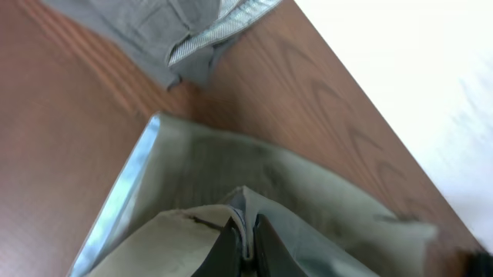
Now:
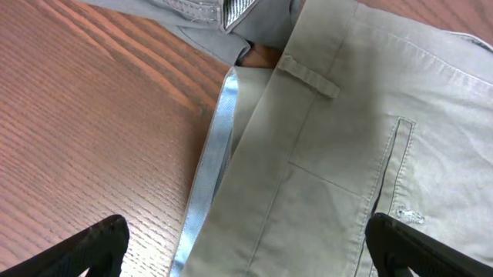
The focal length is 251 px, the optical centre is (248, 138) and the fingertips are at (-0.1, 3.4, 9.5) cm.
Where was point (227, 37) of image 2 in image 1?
[167, 69]
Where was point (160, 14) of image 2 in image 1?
[124, 43]
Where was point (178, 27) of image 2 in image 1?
[133, 54]
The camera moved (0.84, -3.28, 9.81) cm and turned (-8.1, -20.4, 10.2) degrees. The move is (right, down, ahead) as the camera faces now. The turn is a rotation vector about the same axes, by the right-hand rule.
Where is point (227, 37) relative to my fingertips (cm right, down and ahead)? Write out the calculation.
Match in image 1: (167, 69)
Lens distortion: small, but the shift is too small to rely on once the turn is undone
Depth by eye ≈ 16.5 cm
Right of the camera = (x - centre x) × depth / focal length = (227 - 248) × 16.5 / 251 = -1.4 cm
Down from the camera = (y - centre y) × depth / focal length = (37 - 138) × 16.5 / 251 = -6.6 cm
From the fingertips = (right, down, depth) - fingertips = (-1.4, -6.6, 16.5) - (-0.1, 3.4, 9.5) = (-1.3, -10.0, 7.0) cm
Is that point where the fingertips would close? no
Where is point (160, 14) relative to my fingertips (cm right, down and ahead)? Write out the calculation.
Match in image 1: (124, 43)
Lens distortion: small
With the camera's turn undone = (124, 43) rotated by (8.1, 20.4, -10.2) degrees = (202, 29)
Disparity in x = 202 - 160 = 42 px
Pixels from centre = 202 - 248 = -46 px
Depth = (focal length × move right - pixels from centre × move ahead) / disparity = (251 × 0.84 - (-46) × 9.81) / 42 = (210.84 - (-451.26)) / 42 = 662.1 / 42 = 15.8 cm
Right of the camera = (x - centre x) × depth / focal length = (160 - 248) × 15.8 / 251 = -5.5 cm
Down from the camera = (y - centre y) × depth / focal length = (14 - 138) × 15.8 / 251 = -7.8 cm
From the fingertips = (right, down, depth) - fingertips = (-5.5, -7.8, 15.8) - (-0.1, 3.4, 9.5) = (-5.4, -11.2, 6.3) cm
Is that point where the fingertips would close? no
